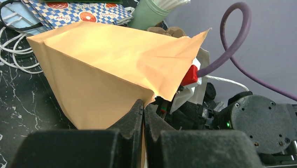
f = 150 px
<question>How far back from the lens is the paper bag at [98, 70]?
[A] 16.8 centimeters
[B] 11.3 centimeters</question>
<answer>A</answer>
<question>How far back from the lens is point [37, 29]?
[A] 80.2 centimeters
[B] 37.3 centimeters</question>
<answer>B</answer>
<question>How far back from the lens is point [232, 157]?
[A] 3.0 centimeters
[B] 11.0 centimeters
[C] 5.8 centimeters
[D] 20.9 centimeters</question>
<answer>A</answer>
